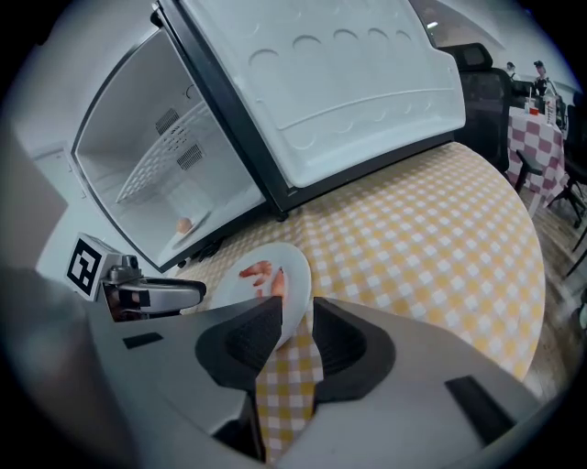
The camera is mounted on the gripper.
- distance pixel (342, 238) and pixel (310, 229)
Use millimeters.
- 55 mm
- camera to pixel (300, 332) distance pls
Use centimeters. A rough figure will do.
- 11 cm
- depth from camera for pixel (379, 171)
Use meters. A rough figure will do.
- 0.23 m
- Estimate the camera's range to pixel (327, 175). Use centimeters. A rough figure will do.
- 15 cm
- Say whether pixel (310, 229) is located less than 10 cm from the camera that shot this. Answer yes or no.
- no
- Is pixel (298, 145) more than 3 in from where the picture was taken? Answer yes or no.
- yes
